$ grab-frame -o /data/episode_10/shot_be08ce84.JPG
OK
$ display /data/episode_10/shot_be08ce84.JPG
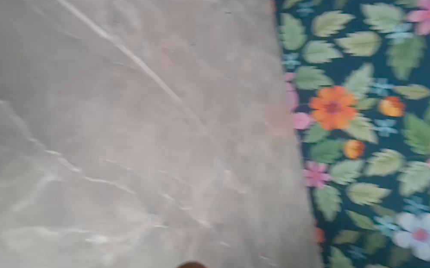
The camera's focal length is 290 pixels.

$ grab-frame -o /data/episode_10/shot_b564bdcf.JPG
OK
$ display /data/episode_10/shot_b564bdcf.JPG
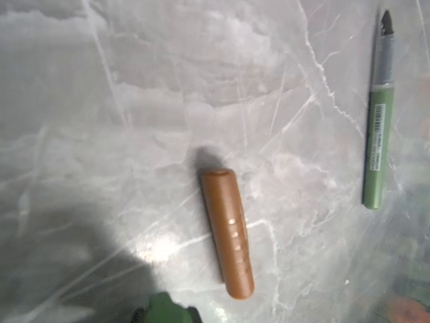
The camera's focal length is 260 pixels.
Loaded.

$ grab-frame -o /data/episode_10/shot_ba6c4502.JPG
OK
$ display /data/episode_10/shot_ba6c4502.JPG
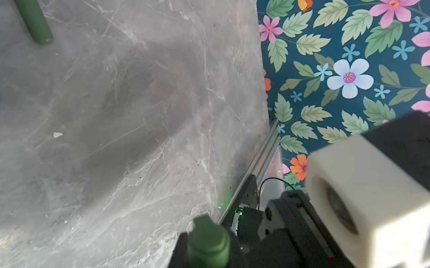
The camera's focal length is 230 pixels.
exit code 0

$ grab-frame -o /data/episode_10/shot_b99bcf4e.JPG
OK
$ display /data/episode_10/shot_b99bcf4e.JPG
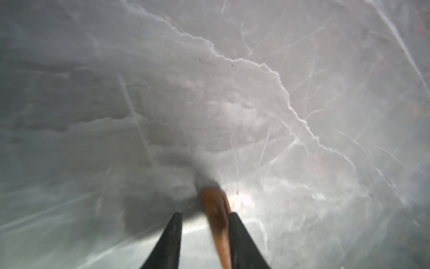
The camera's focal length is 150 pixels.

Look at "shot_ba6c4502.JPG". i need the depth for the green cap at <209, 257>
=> Approximately 6.8 centimetres.
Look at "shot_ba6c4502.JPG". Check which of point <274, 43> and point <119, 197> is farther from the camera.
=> That would be point <274, 43>.
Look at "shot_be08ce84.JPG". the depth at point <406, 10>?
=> Roughly 55.2 centimetres.
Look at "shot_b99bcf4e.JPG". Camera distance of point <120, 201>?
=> Roughly 9.0 centimetres from the viewpoint.
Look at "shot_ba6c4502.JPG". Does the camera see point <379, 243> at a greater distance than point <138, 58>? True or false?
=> false
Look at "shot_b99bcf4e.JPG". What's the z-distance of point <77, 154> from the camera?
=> About 8.1 centimetres from the camera.
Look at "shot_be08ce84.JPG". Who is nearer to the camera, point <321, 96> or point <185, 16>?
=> Point <185, 16>.
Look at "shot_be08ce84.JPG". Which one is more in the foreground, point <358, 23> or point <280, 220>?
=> Should be point <280, 220>.
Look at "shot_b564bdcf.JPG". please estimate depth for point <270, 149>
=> Looks like 13.2 centimetres.
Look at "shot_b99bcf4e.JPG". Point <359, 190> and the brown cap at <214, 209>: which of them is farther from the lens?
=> Probably point <359, 190>.
